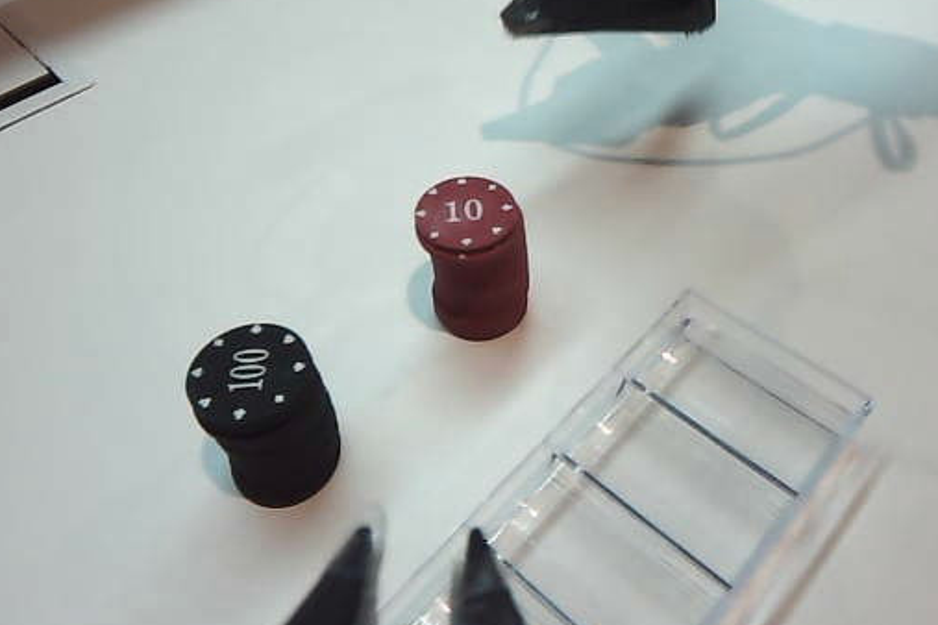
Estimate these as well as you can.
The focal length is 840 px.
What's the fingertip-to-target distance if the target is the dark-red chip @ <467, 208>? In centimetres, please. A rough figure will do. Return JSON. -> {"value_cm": 23}
